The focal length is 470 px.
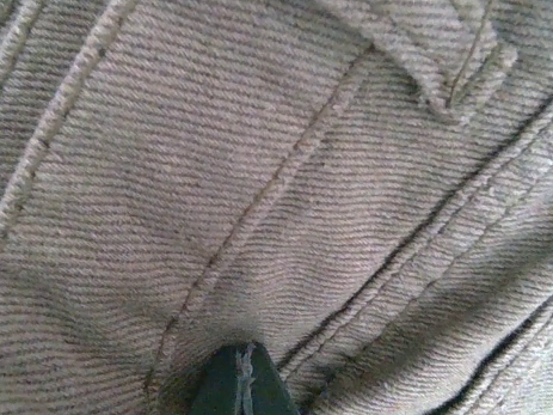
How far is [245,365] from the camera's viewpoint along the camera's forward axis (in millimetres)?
81

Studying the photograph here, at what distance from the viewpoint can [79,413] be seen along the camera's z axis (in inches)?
2.68

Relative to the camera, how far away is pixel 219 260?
8.0 cm

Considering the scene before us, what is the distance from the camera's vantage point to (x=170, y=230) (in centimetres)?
7.6

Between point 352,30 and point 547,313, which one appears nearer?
point 352,30

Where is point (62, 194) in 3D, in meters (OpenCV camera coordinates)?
(-0.032, -0.002, 0.066)

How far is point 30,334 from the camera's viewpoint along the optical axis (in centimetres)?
6.5

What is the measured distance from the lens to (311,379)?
9.8 cm

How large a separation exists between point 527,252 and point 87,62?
9.0 centimetres

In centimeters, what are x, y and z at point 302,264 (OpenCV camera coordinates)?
(0.5, 1.1, 8.7)

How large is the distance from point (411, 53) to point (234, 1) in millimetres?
30

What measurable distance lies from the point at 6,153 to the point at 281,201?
45 millimetres

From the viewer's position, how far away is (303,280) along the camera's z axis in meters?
0.09

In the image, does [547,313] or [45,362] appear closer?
[45,362]

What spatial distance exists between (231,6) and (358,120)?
2.9 centimetres

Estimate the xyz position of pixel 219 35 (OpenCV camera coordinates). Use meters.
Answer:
(-0.009, -0.026, 0.069)

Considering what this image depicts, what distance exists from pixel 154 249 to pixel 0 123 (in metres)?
0.03

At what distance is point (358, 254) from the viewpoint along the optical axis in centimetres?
9.1

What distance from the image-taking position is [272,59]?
2.88 inches
